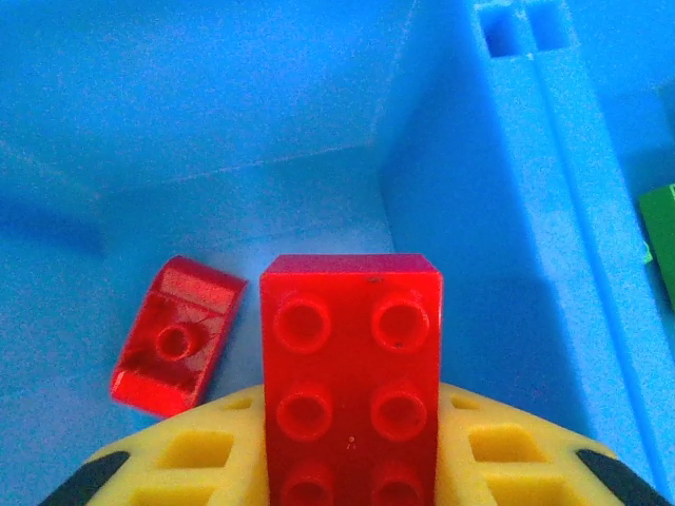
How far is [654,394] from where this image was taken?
78 mm

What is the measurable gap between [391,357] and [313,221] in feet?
0.41

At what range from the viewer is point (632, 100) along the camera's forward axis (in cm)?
20.5

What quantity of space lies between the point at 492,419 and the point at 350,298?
0.03 m

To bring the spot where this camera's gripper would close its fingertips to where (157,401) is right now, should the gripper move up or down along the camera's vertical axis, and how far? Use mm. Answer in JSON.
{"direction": "down", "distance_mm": 21}

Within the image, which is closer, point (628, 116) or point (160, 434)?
point (160, 434)

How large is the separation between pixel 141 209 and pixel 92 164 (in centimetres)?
2.8

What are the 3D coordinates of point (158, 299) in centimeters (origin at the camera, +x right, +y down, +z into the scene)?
(-7.1, 1.8, 15.9)

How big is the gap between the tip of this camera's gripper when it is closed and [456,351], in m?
0.06

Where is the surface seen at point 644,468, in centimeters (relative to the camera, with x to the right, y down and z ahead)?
(5.6, 4.0, 7.6)

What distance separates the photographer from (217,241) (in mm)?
184

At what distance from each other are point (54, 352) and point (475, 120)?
0.504 feet

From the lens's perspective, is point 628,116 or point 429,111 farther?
point 628,116

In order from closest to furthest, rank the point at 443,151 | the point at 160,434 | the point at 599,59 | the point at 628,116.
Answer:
1. the point at 160,434
2. the point at 443,151
3. the point at 599,59
4. the point at 628,116

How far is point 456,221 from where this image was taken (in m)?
0.12

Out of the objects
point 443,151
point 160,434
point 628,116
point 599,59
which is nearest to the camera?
point 160,434

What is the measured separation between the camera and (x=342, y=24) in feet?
0.38

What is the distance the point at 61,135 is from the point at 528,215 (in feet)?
0.49

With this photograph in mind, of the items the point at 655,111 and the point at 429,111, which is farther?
the point at 655,111

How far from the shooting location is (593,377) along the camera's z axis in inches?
3.06

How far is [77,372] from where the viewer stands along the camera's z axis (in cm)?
15.2

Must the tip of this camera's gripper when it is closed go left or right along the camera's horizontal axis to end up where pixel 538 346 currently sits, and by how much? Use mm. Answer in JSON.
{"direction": "right", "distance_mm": 40}

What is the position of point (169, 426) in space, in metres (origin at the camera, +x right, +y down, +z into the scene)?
(-0.030, 0.030, 0.071)

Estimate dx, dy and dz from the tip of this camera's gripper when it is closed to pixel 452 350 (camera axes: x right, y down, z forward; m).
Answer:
(0.036, -0.003, 0.045)

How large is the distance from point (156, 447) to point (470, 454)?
4.8cm

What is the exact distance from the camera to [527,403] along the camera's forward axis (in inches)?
3.82

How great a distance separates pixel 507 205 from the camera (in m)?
0.09
